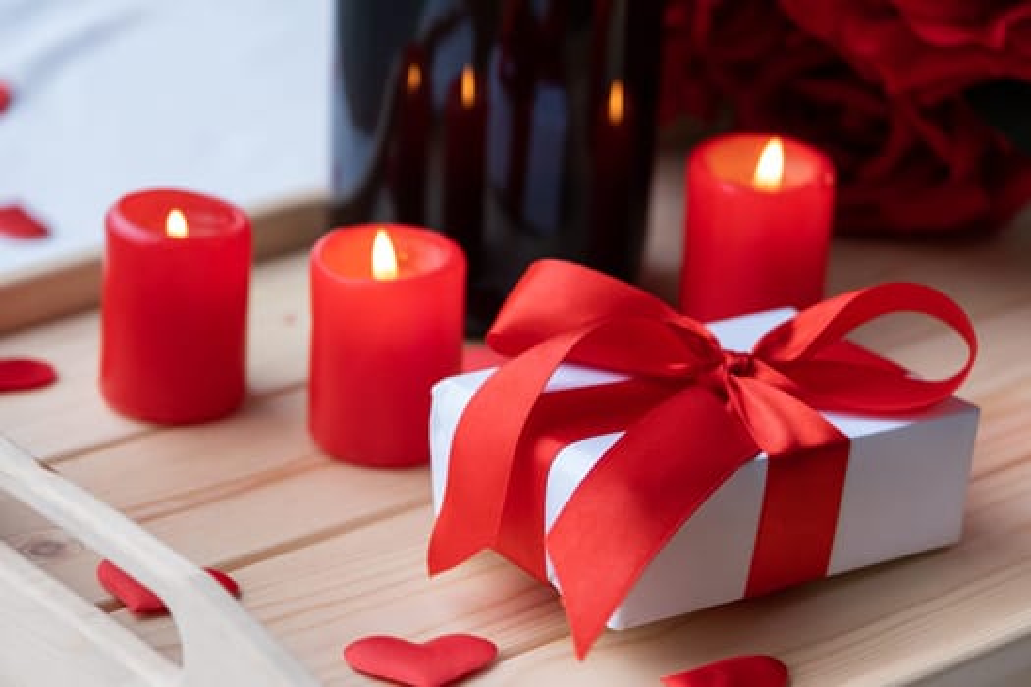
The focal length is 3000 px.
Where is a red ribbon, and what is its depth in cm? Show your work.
Pixel: (664, 430)
Opposite edges: (448, 481), (975, 352)
Apparent span = sqrt((975 - 448)^2 + (481 - 352)^2) = 543 px
Real span ≈ 11.7 cm
Depth = focal length * real span / apparent span = 3000 * 11.7 / 543 = 64.6 cm
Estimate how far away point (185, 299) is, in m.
0.709
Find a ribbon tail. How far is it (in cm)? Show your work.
Pixel: (641, 503)
Opposite edges: (566, 615), (717, 401)
Apparent span = sqrt((717 - 566)^2 + (615 - 401)^2) = 262 px
Real span ≈ 5.4 cm
Depth = focal length * real span / apparent span = 3000 * 5.4 / 262 = 61.8 cm
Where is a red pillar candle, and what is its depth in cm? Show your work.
Pixel: (381, 338)
Opposite edges: (366, 464), (397, 224)
Apparent span = sqrt((397 - 366)^2 + (464 - 224)^2) = 242 px
Real span ≈ 5.7 cm
Depth = focal length * real span / apparent span = 3000 * 5.7 / 242 = 70.7 cm
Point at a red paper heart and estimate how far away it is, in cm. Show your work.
Pixel: (144, 593)
Opposite edges: (101, 583), (238, 589)
Apparent span = sqrt((238 - 101)^2 + (589 - 583)^2) = 137 px
Real span ≈ 3.0 cm
Depth = focal length * real span / apparent span = 3000 * 3.0 / 137 = 65.7 cm
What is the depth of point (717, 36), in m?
0.849
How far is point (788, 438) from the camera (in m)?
0.636
